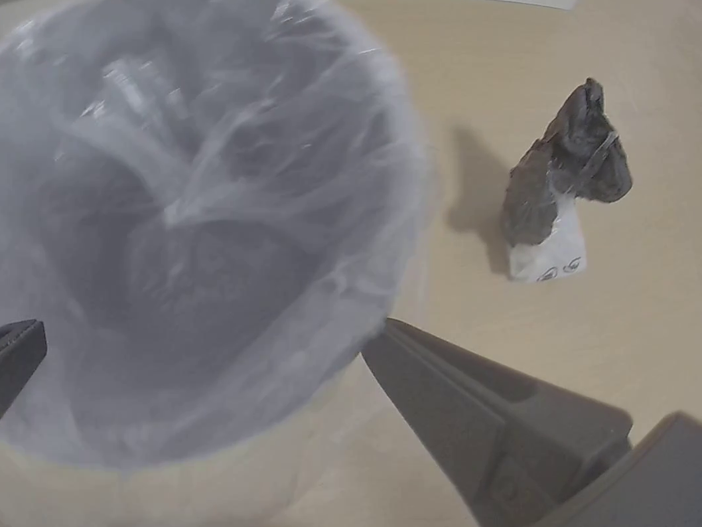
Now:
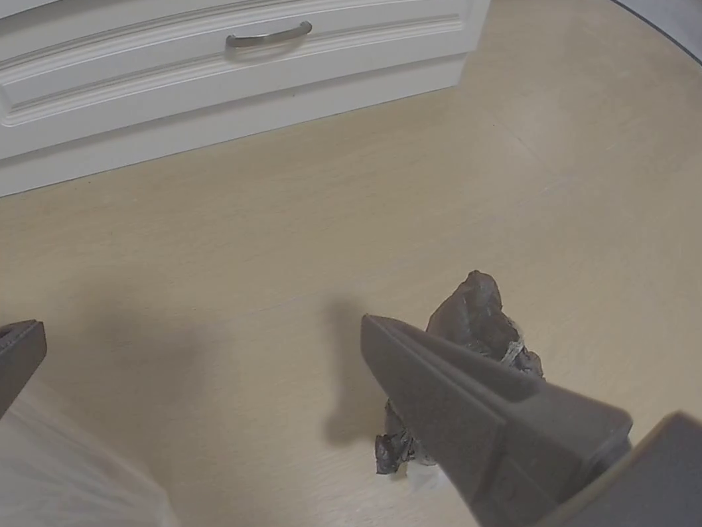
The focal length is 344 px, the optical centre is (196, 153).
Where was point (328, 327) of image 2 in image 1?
[452, 143]
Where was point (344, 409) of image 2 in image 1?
[462, 206]
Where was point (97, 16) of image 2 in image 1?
out of view
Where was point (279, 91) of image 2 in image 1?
out of view
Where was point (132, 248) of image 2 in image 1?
hidden
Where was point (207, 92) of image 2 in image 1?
out of view
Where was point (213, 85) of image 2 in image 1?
out of view
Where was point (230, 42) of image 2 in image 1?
out of view
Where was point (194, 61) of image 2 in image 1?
out of view
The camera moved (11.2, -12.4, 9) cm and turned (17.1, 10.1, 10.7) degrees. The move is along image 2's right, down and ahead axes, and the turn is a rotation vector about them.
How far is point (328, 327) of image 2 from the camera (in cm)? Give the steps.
Match in image 1: (452, 143)
Lens distortion: too large to triangulate
Estimated depth ≈ 31.0 cm
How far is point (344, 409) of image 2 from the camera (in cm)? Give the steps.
Match in image 1: (462, 206)
Lens distortion: too large to triangulate
Estimated depth ≈ 25.1 cm
